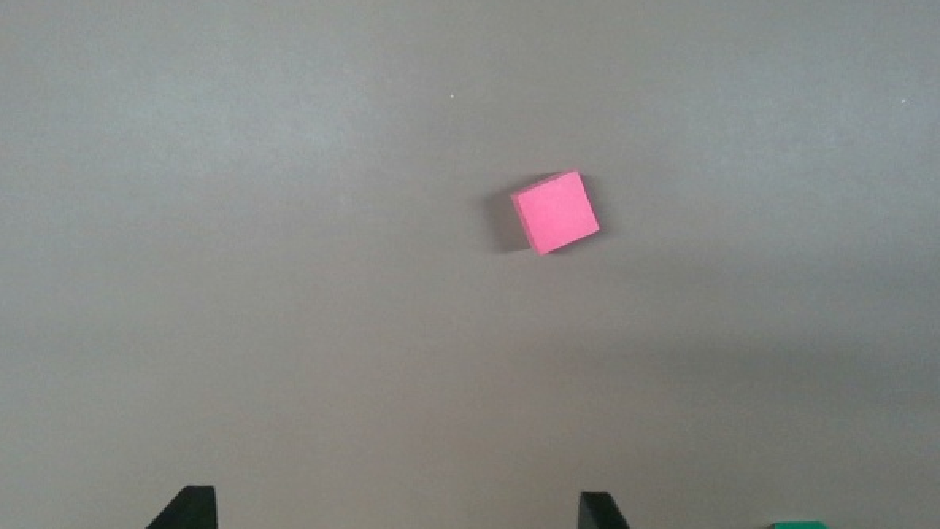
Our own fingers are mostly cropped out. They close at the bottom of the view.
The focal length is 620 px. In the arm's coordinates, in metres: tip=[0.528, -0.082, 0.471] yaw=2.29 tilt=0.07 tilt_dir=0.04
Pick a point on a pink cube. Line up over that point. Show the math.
Pink cube: pixel (553, 207)
Where the gripper would land: (447, 288)
Error right in the picture ~ 0.100 m
Error up in the picture ~ 0.081 m
Picture right, in the arm's axes = (cos(yaw), sin(yaw)) = (cos(2.29), sin(2.29)) = (-0.659, 0.752)
Picture up, in the arm's axes = (-sin(yaw), cos(yaw)) = (-0.752, -0.659)
Move = error right * picture right + error up * picture up = 0.100 * (-0.659, 0.752) + 0.081 * (-0.752, -0.659) = (-0.127, 0.022) m
Goal = tip + move = (0.528, -0.082) + (-0.127, 0.022) = (0.401, -0.060) m
Length of the move = sqrt((-0.127)**2 + 0.022**2) = 0.129 m
Lined up before the move (within 0.02 m)? 0.129 >= 0.02, so no
